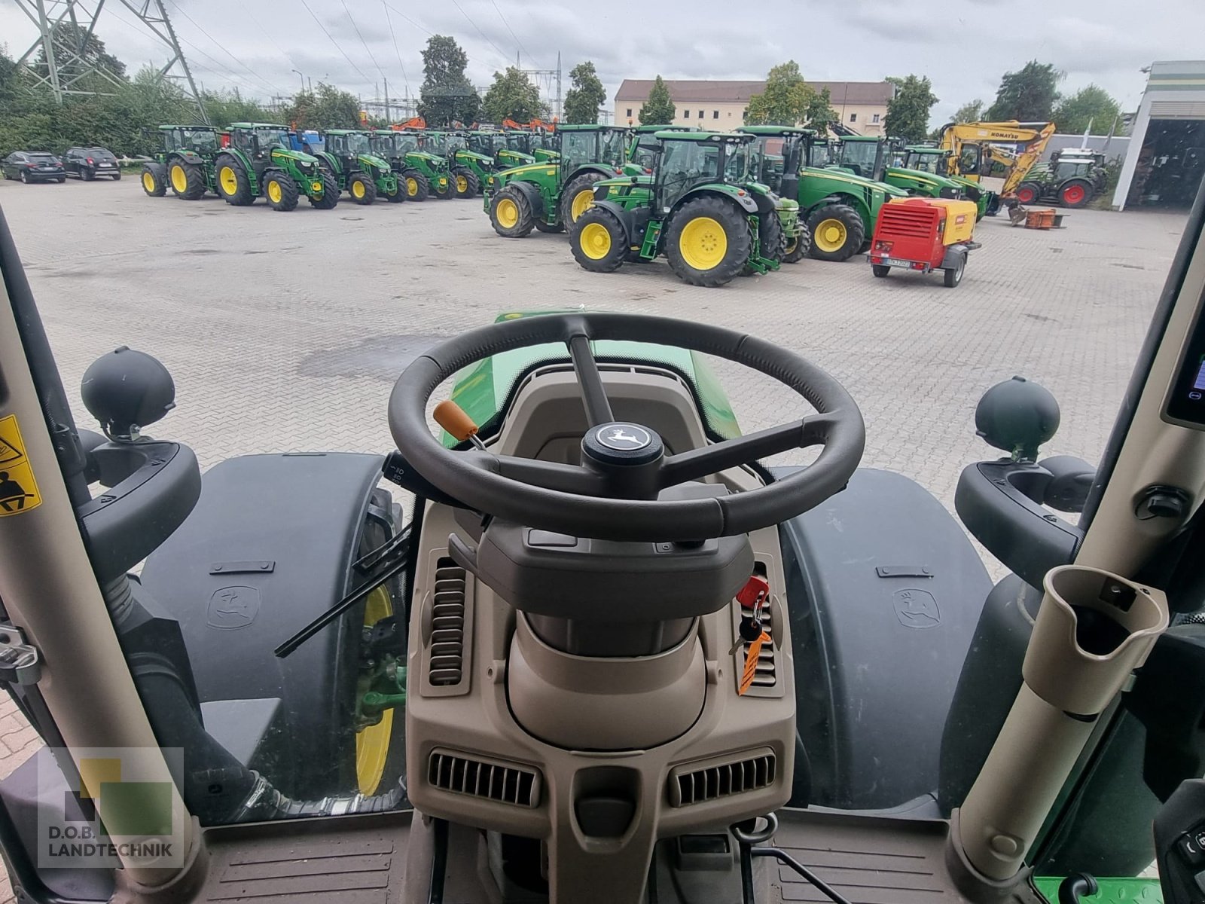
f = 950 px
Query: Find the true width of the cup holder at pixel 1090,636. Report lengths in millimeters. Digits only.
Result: 97
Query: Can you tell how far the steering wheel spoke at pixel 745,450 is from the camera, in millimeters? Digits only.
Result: 786
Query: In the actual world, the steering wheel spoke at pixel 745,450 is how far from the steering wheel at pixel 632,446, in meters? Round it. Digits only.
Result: 0.11
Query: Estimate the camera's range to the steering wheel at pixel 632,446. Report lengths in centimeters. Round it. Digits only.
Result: 73
